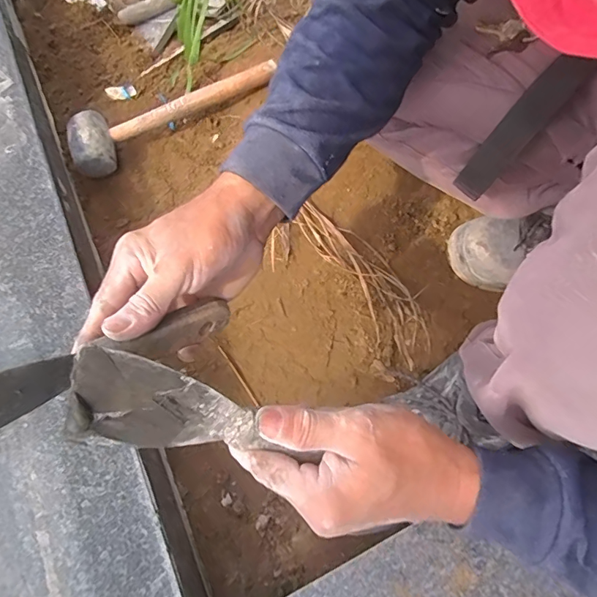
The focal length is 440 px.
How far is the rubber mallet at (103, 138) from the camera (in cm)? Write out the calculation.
Endpoints: (67, 129), (275, 71)
True span ≈ 33.4 cm
Apparent span = sqrt((275 - 67)^2 + (129 - 71)^2) = 216 px
Distance = focal length * true span / apparent span = 440 * 33.4 / 216 = 68.0 cm
